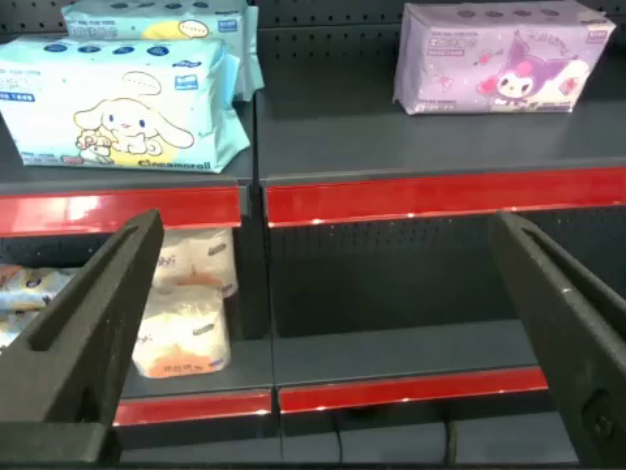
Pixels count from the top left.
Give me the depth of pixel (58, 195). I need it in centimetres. Approx. 40.6cm
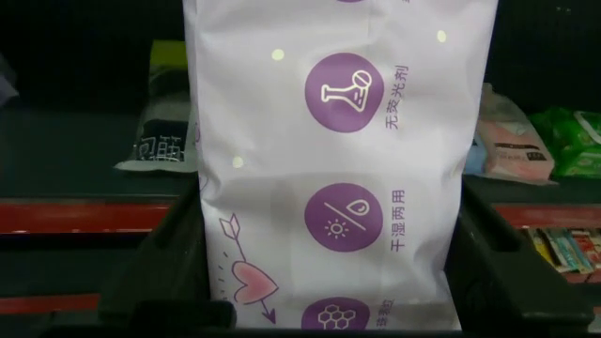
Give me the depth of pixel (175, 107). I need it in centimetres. Approx. 40.2cm
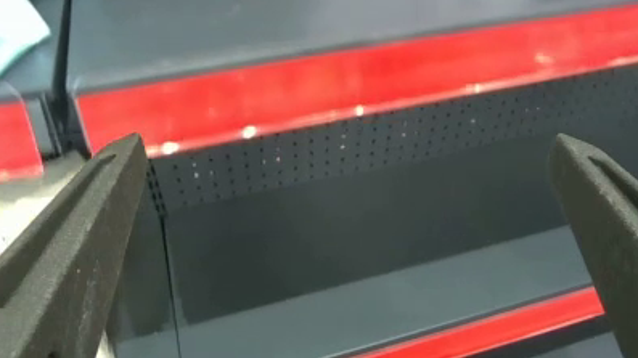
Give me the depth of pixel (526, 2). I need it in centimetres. Approx. 35.6cm
